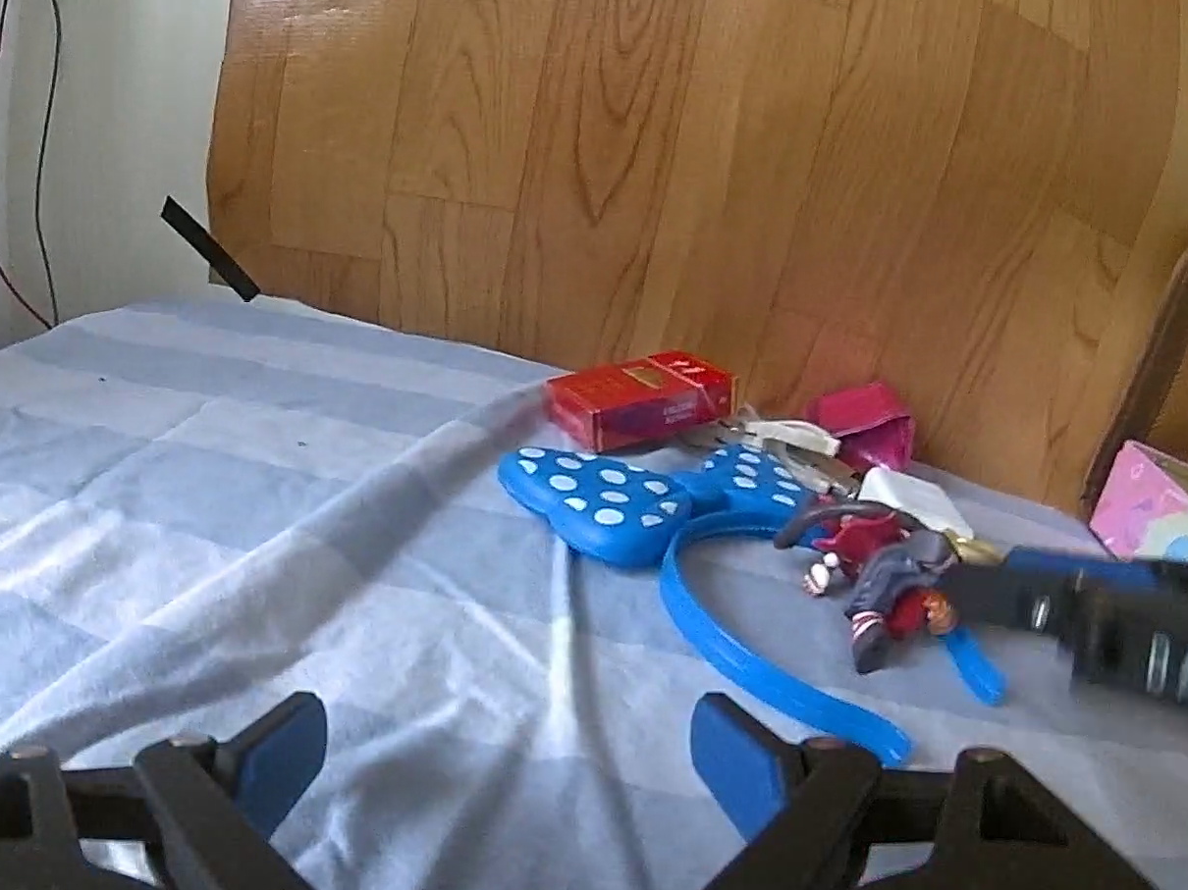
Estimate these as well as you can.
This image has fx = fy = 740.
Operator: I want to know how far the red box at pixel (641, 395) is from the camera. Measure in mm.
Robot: about 353 mm
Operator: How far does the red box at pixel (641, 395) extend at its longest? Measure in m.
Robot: about 0.097 m
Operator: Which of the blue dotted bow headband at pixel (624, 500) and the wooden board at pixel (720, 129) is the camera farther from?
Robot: the wooden board
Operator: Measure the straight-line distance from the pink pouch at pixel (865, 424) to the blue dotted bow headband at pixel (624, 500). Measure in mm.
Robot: about 203 mm
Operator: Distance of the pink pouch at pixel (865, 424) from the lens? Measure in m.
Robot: about 0.383 m
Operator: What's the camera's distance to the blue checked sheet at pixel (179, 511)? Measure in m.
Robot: about 0.250 m
